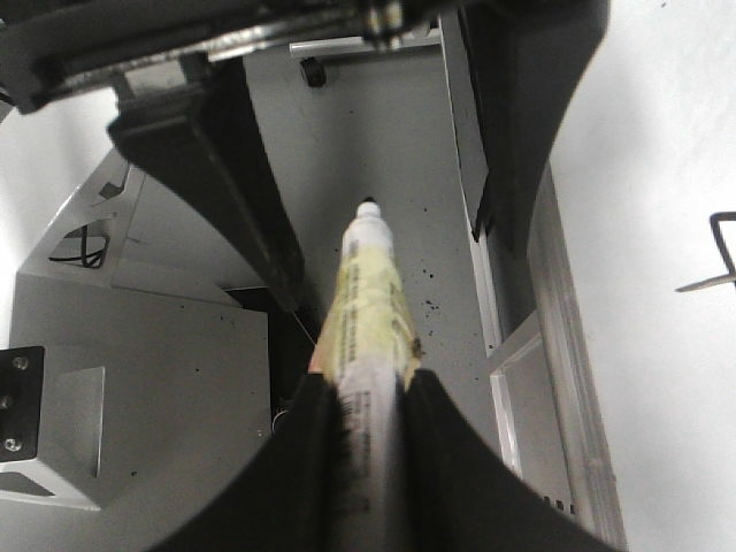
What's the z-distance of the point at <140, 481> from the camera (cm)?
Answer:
Roughly 54.8 centimeters.
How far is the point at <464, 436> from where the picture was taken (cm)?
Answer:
I'd say 8.8 centimeters.
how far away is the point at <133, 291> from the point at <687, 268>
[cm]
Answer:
I get 54.9 centimeters.
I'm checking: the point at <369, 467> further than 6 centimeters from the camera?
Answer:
Yes
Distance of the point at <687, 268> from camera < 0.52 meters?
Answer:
Yes
